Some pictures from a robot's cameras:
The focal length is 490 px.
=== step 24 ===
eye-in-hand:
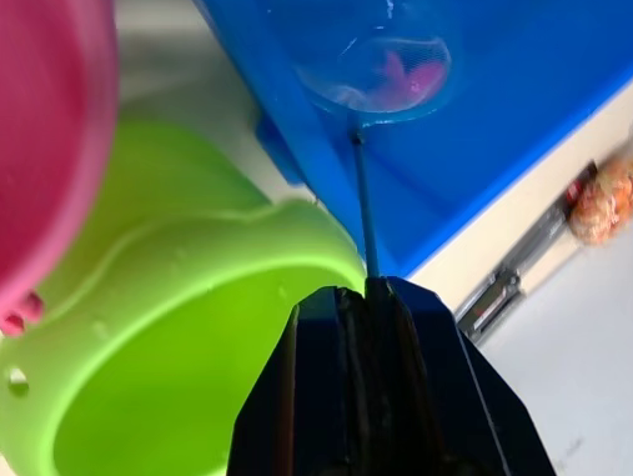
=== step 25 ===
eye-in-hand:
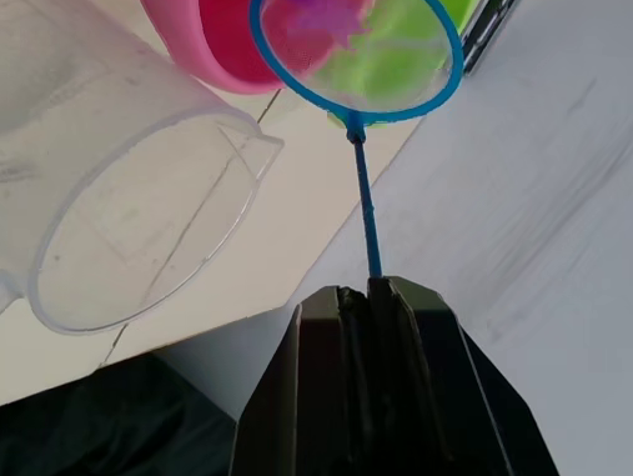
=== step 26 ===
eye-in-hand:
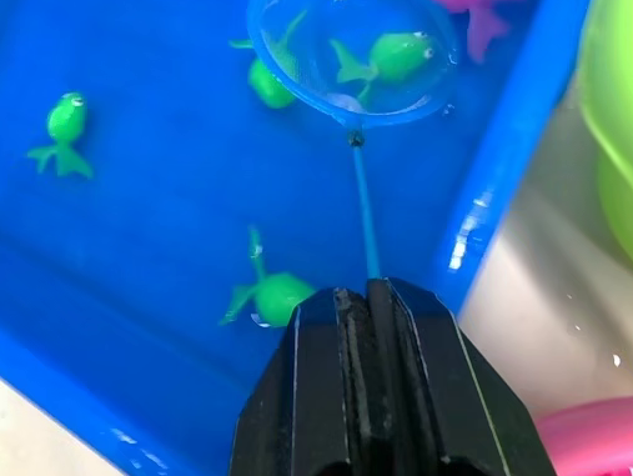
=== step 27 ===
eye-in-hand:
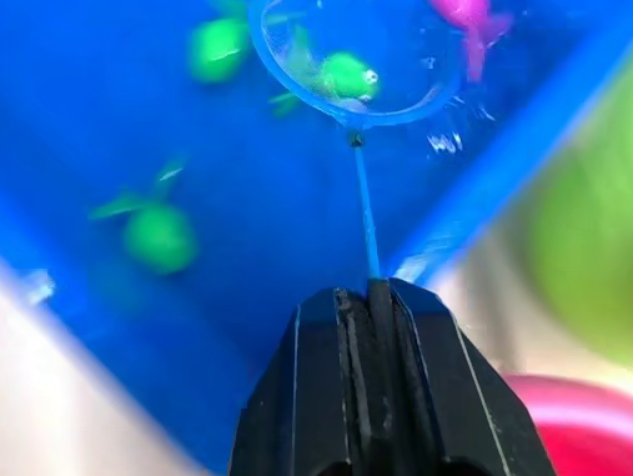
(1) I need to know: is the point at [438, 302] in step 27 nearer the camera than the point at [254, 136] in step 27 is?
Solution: yep
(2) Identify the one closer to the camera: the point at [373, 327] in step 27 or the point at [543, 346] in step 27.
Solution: the point at [373, 327] in step 27
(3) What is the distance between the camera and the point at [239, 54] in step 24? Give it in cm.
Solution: 10.7 centimeters
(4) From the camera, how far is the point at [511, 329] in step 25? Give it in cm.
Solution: 67.3 centimeters
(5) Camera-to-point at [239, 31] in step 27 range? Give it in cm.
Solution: 17.7 centimeters
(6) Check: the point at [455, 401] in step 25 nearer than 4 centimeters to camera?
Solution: nope
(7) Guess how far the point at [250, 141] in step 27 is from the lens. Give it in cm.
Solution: 16.9 centimeters
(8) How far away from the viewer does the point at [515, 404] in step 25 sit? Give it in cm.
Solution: 6.4 centimeters
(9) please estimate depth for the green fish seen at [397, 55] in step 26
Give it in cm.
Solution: 16.6 centimeters
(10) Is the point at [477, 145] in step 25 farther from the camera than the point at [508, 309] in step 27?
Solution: yep
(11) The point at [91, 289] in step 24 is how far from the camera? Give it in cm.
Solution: 10.6 centimeters
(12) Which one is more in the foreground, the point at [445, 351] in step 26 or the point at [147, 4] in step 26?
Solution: the point at [445, 351] in step 26
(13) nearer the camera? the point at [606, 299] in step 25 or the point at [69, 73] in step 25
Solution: the point at [69, 73] in step 25
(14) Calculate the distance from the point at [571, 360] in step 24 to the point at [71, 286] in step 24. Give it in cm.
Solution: 54.7 centimeters
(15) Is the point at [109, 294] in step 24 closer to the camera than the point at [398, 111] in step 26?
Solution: yep
